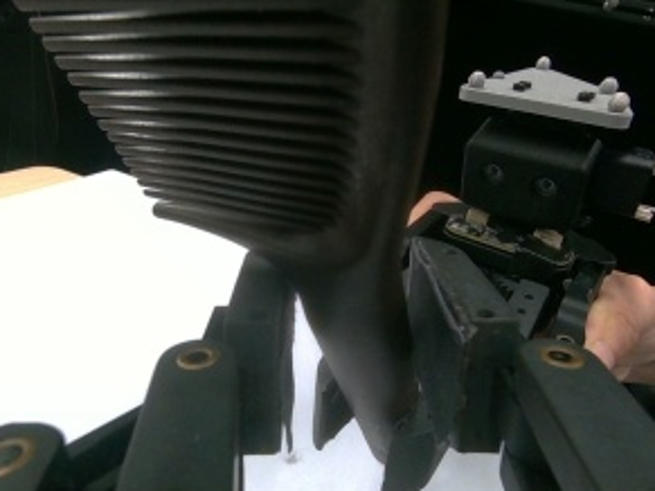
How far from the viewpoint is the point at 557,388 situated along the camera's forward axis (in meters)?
0.063

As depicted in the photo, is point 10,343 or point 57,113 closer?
point 10,343

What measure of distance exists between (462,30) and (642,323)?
2.368 feet

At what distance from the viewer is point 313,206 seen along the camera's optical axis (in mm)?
74

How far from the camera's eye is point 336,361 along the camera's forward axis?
0.114 metres

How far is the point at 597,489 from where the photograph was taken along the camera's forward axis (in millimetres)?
48

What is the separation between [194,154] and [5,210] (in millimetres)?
431

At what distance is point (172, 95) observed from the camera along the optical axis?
69 mm

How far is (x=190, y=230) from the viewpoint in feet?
1.514

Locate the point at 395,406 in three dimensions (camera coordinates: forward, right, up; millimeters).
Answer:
(115, 16, -38)

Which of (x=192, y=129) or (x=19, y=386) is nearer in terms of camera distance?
(x=192, y=129)

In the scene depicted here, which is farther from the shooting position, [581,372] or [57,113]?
[57,113]

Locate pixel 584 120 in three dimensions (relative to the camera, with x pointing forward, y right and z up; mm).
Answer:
(169, 87, 42)

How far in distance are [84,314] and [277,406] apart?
0.280 metres

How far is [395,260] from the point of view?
0.268 ft

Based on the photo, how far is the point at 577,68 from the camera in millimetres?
787

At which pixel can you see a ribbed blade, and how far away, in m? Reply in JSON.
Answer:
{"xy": [244, 104], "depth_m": 0.066}
